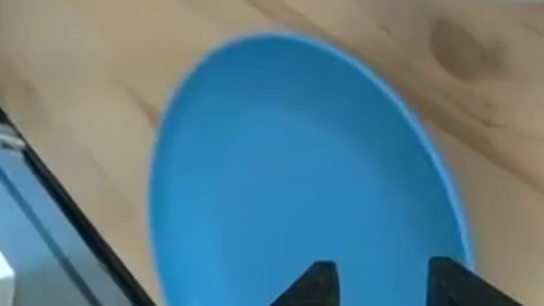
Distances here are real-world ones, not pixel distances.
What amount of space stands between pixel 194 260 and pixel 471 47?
0.194 m

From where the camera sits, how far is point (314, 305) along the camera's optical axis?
0.270 ft

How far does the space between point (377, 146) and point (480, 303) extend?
169mm

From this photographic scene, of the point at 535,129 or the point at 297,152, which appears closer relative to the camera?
the point at 535,129

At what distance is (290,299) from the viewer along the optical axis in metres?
0.085

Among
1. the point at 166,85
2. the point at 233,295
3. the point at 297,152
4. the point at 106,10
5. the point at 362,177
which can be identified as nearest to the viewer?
the point at 362,177

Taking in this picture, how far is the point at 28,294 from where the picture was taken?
304.8 cm

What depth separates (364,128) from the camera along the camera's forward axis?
251 mm

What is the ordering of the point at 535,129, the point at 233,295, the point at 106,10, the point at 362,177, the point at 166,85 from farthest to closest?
the point at 106,10 > the point at 166,85 > the point at 233,295 > the point at 362,177 > the point at 535,129

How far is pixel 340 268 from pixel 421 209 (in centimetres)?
5.8

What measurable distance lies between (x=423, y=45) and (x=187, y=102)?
12.6cm

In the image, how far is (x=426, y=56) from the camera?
0.234 metres

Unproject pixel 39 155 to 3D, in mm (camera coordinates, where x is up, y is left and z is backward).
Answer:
(-3, 192, -518)

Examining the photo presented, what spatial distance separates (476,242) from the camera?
228mm

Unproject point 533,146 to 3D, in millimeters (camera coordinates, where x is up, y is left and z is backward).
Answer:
(2, -94, -207)

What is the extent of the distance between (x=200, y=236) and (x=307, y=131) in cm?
9.9

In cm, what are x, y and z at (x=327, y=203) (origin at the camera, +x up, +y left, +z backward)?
(-2.4, -2.6, -27.6)

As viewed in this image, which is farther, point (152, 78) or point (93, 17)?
point (93, 17)

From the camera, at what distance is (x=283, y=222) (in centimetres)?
29.8

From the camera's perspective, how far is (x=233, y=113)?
0.997 ft

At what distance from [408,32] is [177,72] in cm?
16.0

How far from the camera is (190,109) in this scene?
0.309 meters
